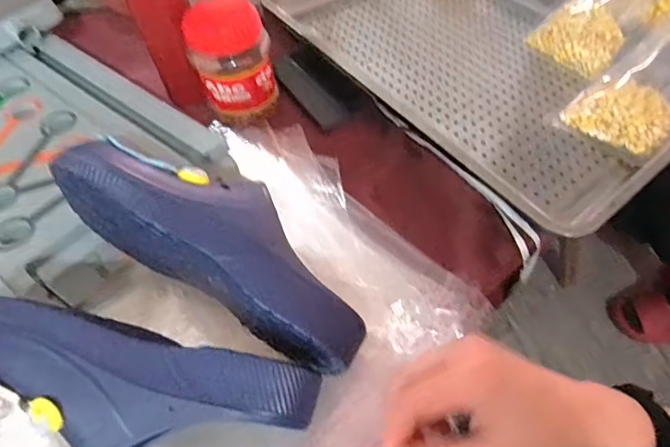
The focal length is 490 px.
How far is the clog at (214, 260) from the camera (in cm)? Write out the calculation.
Edges: (62, 152), (362, 343)
Actual size ≈ 29.2 cm
Size in pixels = √((362 - 62)² + (343 - 152)²) = 356 px
Distance from the camera = focal length · actual size / size in pixels = 490 · 29.2 / 356 = 40.2 cm
